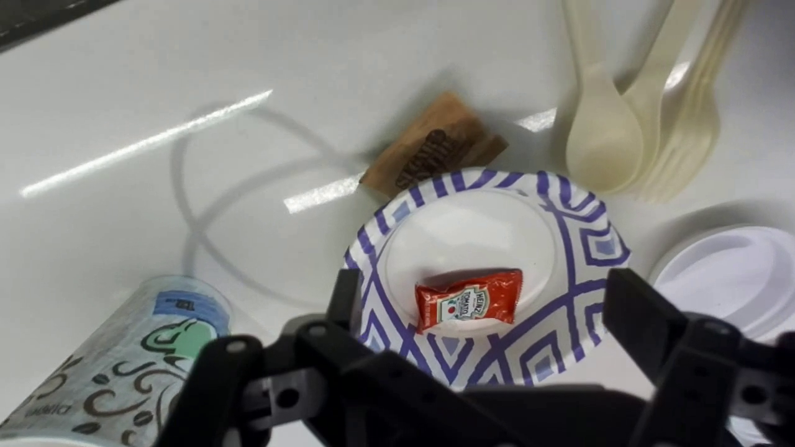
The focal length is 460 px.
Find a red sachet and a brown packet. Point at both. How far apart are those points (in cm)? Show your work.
Red sachet: at (476, 298), depth ≈ 28.6 cm
Brown packet: at (445, 143), depth ≈ 22.3 cm
Difference across the image ≈ 9.0 cm
Depth difference = 28.6 - 22.3 = 6.3 cm
Straight-line distance = √(difference across the image² + depth difference²) = √(9.0² + 6.3²) = 11.0 cm
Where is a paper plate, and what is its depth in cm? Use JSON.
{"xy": [481, 219], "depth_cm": 26.0}
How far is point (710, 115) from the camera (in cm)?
22.6
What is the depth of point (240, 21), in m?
0.203
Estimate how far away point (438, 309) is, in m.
0.280
